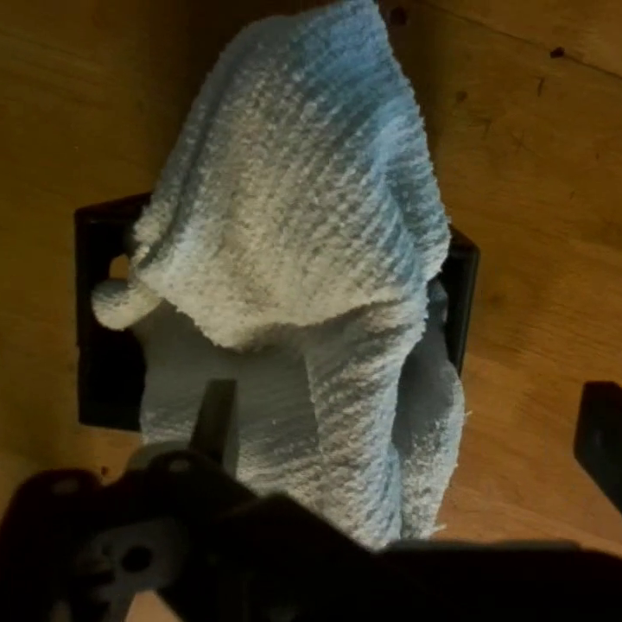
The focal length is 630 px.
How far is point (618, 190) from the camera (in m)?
0.313
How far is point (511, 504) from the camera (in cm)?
37.0
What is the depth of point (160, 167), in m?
0.335
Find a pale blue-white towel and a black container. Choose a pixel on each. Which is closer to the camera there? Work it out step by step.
Pale blue-white towel: at (288, 199), depth: about 18.0 cm
Black container: at (111, 390), depth: about 23.2 cm
Comparison: 18.0 < 23.2
Closer to the camera: pale blue-white towel
